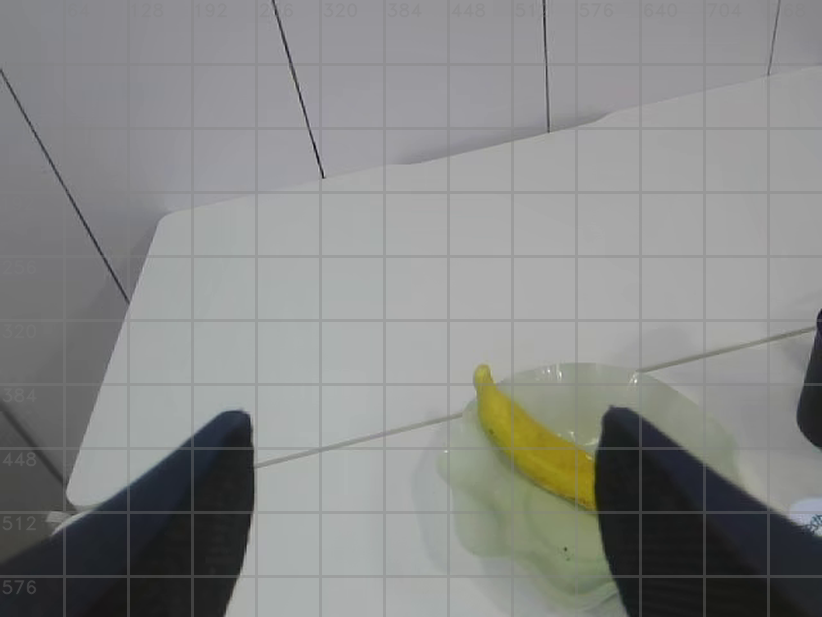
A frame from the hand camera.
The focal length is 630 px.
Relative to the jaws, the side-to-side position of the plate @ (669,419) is 20 centimetres to the right.
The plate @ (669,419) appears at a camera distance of 51 centimetres.
